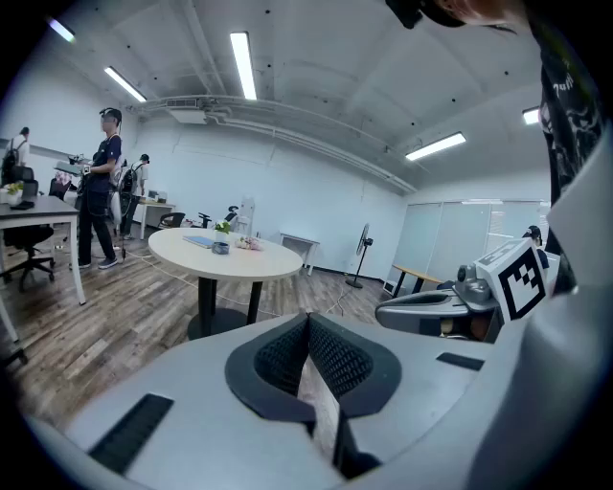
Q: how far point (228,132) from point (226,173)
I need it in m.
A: roughly 1.134 m
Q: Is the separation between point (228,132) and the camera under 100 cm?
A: No.
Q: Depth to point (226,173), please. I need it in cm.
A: Its depth is about 302.0 cm.
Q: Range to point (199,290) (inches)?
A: Around 28.5 in.
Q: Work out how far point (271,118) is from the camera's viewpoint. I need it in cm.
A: About 278.6 cm.
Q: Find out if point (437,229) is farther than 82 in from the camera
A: Yes.
